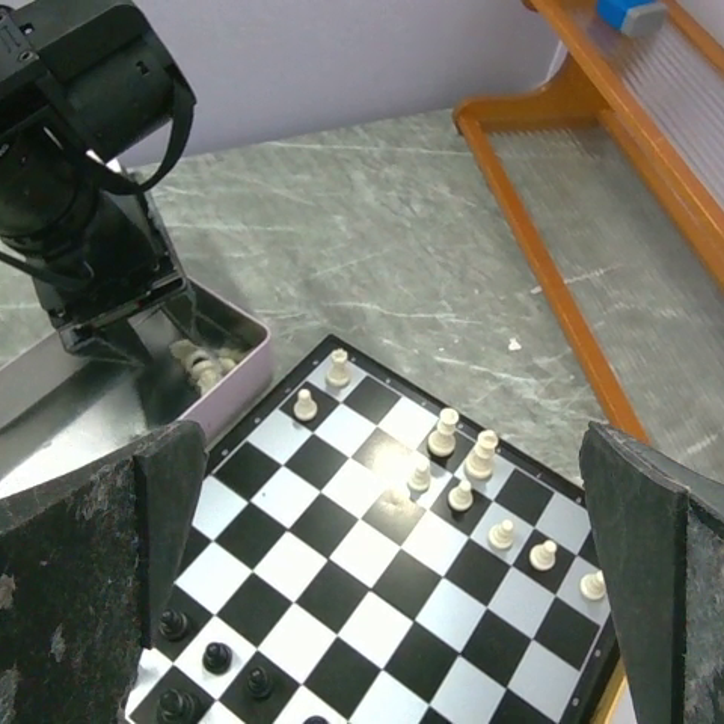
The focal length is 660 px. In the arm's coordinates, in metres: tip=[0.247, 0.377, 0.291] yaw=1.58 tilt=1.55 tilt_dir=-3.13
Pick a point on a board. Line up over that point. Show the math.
Board: at (401, 625)
Where the gripper would land: (340, 699)
Gap right in the picture ≈ 0.032 m
Gap up in the picture ≈ 0.041 m
Picture right, in the arm's axes = (cos(yaw), sin(yaw)) = (cos(1.58), sin(1.58)) = (-0.009, 1.000)
Picture up, in the arm's axes = (-sin(yaw), cos(yaw)) = (-1.000, -0.009)
Move = gap right × picture right + gap up × picture up = 0.032 × (-0.009, 1.000) + 0.041 × (-1.000, -0.009) = (-0.041, 0.032) m
Target = tip + move = (0.247, 0.377) + (-0.041, 0.032) = (0.206, 0.409) m
Length of the move = √((-0.041)² + 0.032²) = 0.052 m
Lined up already (within 0.02 m)? 0.052 ≥ 0.02, so no
